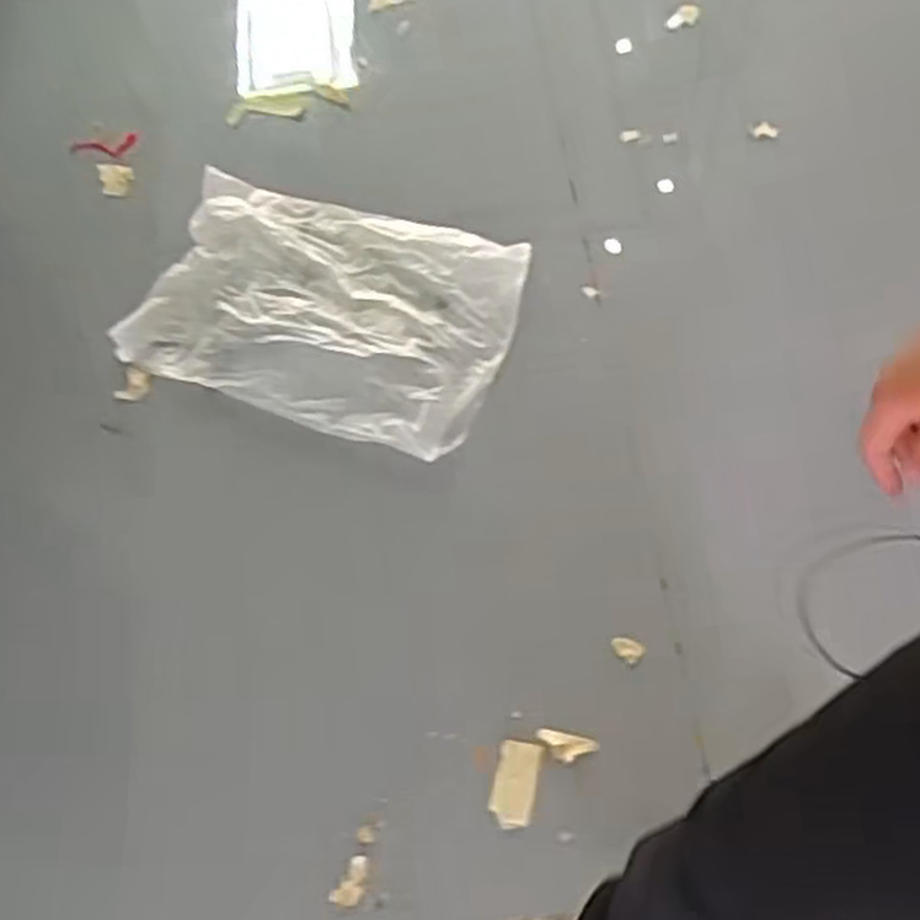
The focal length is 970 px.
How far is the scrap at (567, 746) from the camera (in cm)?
133.3
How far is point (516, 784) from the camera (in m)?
1.309
